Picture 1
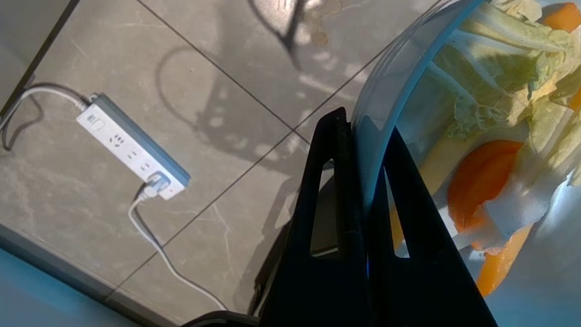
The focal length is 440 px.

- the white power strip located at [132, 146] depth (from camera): 76.3 centimetres
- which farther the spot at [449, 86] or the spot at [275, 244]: the spot at [275, 244]
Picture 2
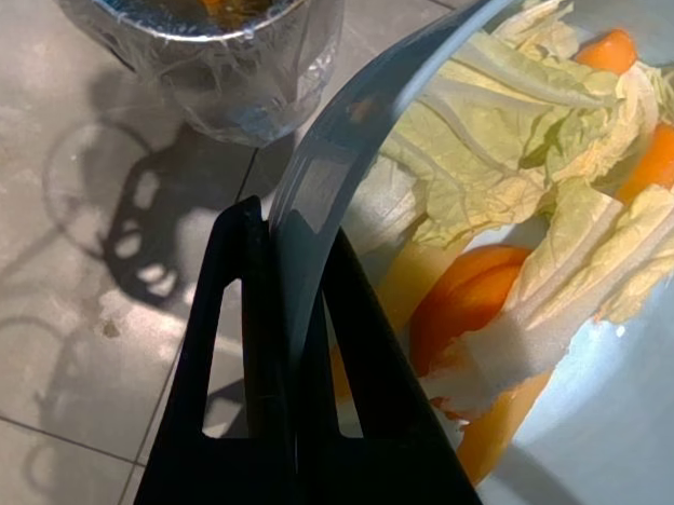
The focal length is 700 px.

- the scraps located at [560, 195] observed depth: 12.6 centimetres
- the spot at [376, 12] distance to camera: 75.8 centimetres
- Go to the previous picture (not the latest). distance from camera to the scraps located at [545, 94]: 11.6 centimetres
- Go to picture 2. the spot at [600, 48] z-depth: 12.2 centimetres
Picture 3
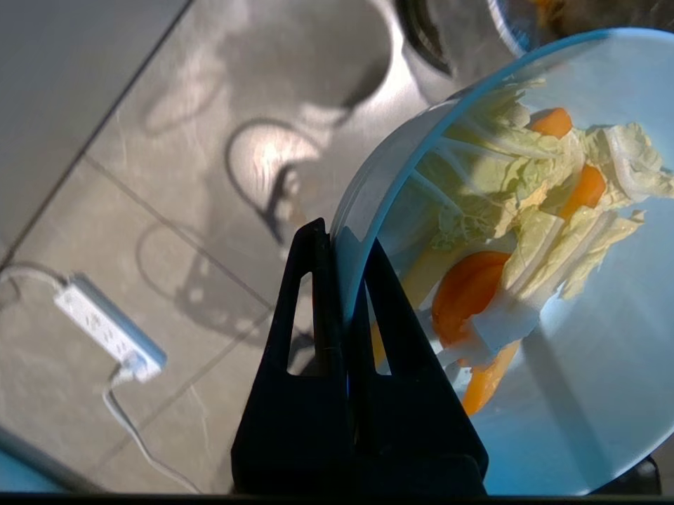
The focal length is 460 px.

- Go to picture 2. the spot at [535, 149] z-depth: 12.1 centimetres
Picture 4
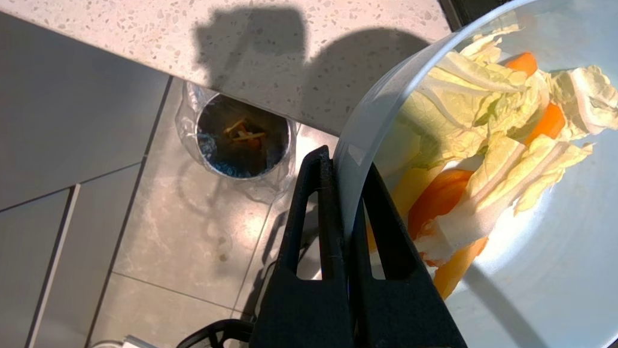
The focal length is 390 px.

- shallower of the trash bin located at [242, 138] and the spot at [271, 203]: the trash bin located at [242, 138]
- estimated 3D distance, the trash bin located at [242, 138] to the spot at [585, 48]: 85.9 centimetres
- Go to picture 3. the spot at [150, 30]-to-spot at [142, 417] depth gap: 41.0 centimetres
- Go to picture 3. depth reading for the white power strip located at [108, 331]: 73.2 centimetres
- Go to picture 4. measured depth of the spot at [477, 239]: 12.4 centimetres
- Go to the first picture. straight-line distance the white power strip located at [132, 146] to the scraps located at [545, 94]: 73.1 centimetres
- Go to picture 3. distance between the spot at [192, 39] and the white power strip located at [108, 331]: 47.9 centimetres
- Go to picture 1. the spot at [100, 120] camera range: 73.9 centimetres
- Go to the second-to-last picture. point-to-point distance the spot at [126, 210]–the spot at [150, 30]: 30.1 centimetres
